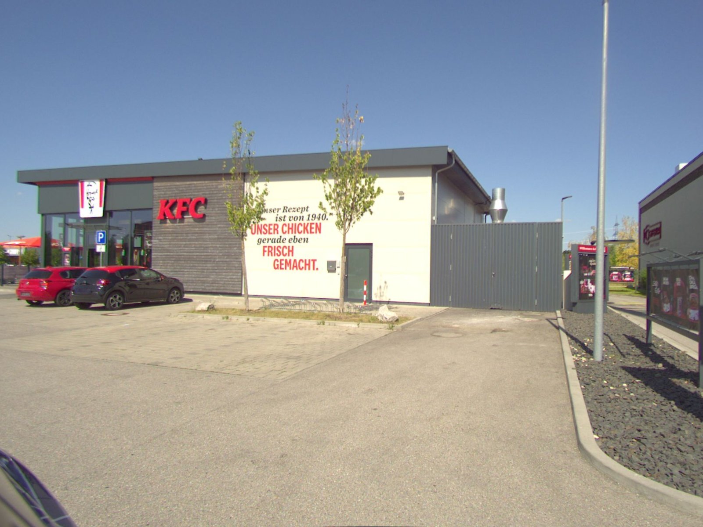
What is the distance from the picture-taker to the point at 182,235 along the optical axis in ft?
69.4

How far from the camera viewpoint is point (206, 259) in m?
20.6

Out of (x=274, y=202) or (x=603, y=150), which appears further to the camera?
(x=274, y=202)

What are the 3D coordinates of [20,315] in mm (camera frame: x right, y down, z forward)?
(-10106, 1560, 13942)

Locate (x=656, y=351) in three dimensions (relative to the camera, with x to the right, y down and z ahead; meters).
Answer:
(5.17, 1.45, 7.17)

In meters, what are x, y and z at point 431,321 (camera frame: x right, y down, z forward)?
(2.20, 1.55, 11.93)

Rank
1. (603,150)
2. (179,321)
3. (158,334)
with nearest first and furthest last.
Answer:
(603,150)
(158,334)
(179,321)

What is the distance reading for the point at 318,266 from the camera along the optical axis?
59.8 ft

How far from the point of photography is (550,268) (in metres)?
14.5

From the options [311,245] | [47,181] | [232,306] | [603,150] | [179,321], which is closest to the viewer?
[603,150]

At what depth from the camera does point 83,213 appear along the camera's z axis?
78.9 feet

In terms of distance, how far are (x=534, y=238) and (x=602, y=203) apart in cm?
819

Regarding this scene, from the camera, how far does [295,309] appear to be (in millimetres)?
14133

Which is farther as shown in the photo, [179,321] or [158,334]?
[179,321]

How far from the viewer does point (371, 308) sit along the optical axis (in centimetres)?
1534

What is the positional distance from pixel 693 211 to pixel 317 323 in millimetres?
21583

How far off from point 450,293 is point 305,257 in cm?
625

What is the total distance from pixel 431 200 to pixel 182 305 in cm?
1040

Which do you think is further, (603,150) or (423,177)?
(423,177)

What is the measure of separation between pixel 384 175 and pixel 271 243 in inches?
226

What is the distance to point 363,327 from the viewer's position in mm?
10824

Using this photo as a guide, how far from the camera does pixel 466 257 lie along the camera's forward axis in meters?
15.7

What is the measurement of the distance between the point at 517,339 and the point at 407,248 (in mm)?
8021
